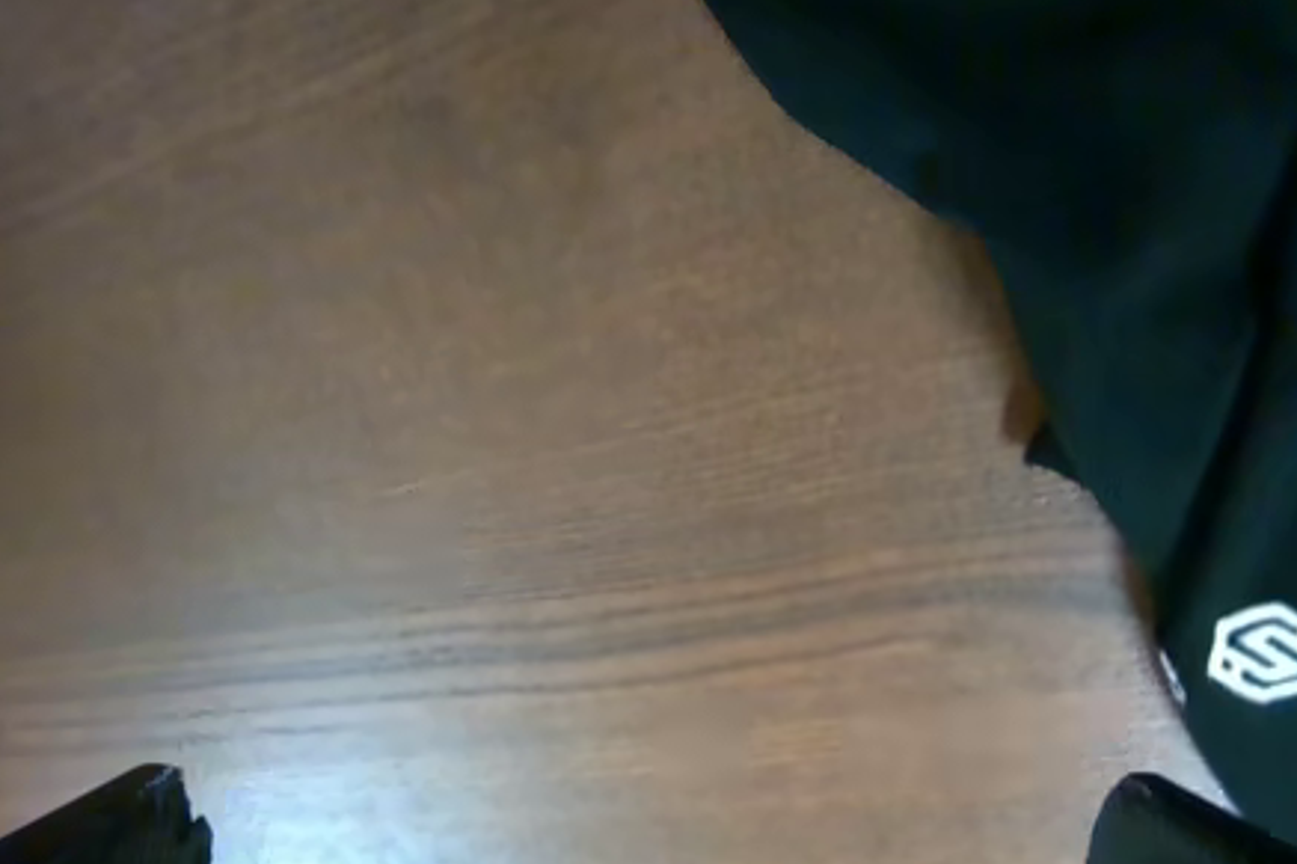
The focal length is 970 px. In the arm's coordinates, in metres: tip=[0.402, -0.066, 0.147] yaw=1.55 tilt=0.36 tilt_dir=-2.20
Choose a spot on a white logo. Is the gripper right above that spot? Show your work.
White logo: pixel (1268, 663)
Spot straight below the gripper: (831, 473)
Error right in the image ≈ 0.096 m
Error up in the image ≈ -0.029 m
Image right, in the arm's axes = (cos(yaw), sin(yaw)) = (cos(1.55), sin(1.55)) = (0.021, 1.000)
Image up, in the arm's axes = (-sin(yaw), cos(yaw)) = (-1.000, 0.021)
Move = error right * image right + error up * image up = 0.096 * (0.021, 1.000) + (-0.029) * (-1.000, 0.021) = (0.031, 0.095) m
New position = tip + move = (0.402, -0.066) + (0.031, 0.095) = (0.433, 0.029) m
Distance to move = sqrt(0.031^2 + 0.095^2) = 0.100 m
Lined up (within 0.02 m)? 0.100 >= 0.02, so no
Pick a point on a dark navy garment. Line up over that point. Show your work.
Dark navy garment: pixel (1256, 132)
Spot straight below the gripper: (831, 473)
Error right in the image ≈ 0.079 m
Error up in the image ≈ 0.078 m
Image right, in the arm's axes = (cos(yaw), sin(yaw)) = (cos(1.55), sin(1.55)) = (0.021, 1.000)
Image up, in the arm's axes = (-sin(yaw), cos(yaw)) = (-1.000, 0.021)
Move = error right * image right + error up * image up = 0.079 * (0.021, 1.000) + 0.078 * (-1.000, 0.021) = (-0.076, 0.081) m
New position = tip + move = (0.402, -0.066) + (-0.076, 0.081) = (0.326, 0.015) m
Distance to move = sqrt((-0.076)^2 + 0.081^2) = 0.111 m
Already lined up (within 0.02 m)? 0.111 >= 0.02, so no
